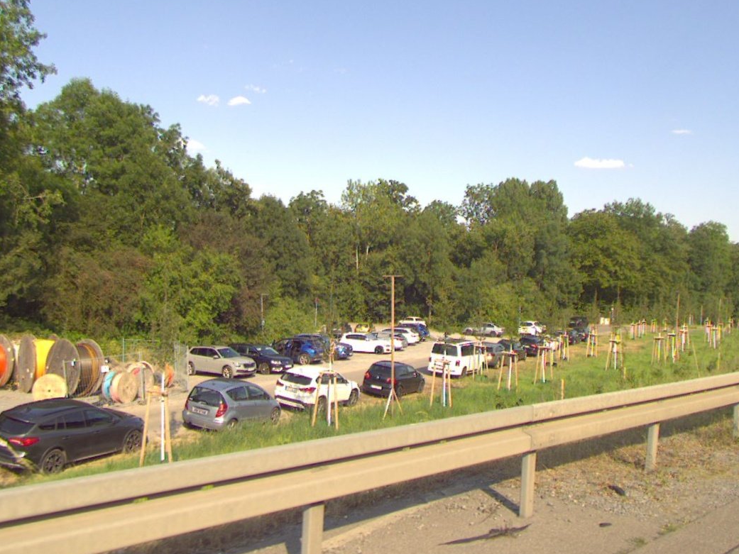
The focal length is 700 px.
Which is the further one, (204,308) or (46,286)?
(204,308)

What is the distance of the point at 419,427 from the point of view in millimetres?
21164

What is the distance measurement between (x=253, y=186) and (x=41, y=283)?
24140mm

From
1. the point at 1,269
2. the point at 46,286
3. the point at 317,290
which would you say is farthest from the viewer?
the point at 317,290

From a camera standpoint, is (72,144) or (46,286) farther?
(72,144)

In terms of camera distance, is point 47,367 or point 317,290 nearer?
point 47,367

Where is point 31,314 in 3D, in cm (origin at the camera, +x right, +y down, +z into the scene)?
(-1832, 195, 3663)

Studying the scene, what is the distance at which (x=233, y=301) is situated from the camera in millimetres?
45464

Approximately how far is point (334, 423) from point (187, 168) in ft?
144

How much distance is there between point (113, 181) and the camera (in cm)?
4730

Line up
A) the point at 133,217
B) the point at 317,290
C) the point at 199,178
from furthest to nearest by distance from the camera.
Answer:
the point at 317,290 → the point at 199,178 → the point at 133,217

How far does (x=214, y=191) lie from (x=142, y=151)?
11.1 metres

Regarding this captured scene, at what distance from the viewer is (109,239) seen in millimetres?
44392

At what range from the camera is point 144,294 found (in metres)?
37.7

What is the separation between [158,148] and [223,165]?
755cm

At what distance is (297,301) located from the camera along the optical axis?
6708cm

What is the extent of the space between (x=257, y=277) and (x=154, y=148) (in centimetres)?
1204

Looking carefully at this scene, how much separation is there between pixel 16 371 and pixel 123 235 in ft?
56.1

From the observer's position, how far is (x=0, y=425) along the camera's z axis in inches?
648

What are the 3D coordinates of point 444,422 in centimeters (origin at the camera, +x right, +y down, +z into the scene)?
(225, 435, 2206)

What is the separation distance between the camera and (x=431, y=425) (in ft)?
70.5

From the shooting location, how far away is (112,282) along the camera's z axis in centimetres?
3791

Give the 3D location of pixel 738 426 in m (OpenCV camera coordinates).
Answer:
(4.02, 1.59, 8.09)
